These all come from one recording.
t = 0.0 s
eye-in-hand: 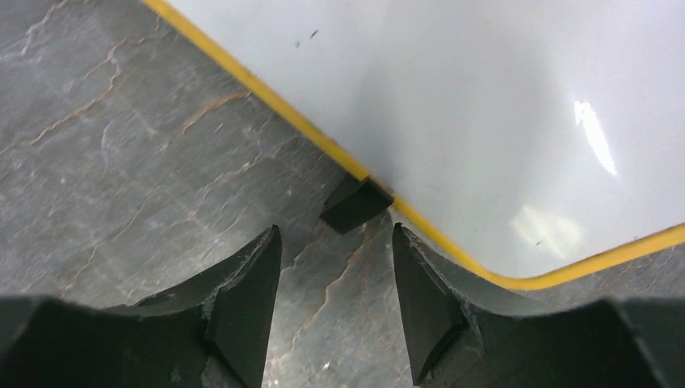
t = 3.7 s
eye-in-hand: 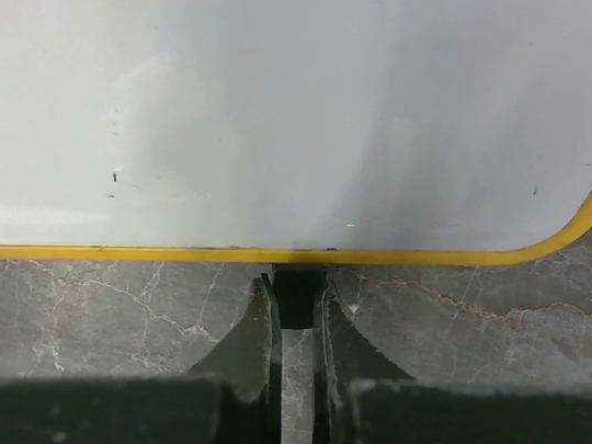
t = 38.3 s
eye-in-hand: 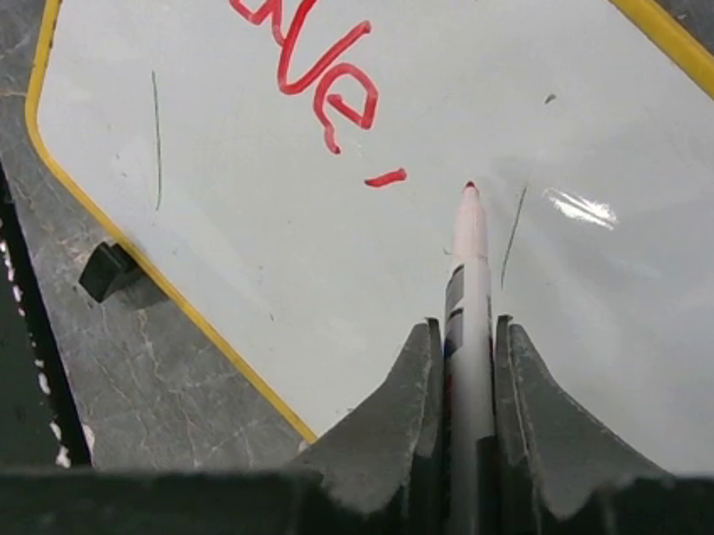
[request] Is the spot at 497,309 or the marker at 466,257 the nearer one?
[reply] The marker at 466,257.
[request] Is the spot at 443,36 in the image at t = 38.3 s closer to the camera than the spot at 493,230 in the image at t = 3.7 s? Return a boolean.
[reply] False
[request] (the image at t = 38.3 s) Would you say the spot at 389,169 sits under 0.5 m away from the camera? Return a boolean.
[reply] True
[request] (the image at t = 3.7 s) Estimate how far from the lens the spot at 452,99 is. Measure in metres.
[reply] 0.101 m.
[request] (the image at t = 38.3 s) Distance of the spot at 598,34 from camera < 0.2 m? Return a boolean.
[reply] True
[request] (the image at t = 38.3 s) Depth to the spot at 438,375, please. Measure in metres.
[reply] 0.114 m.
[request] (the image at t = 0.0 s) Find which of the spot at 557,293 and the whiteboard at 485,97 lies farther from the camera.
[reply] The spot at 557,293.
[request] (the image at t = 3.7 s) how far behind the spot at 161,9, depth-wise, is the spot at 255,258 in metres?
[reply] 0.049 m.
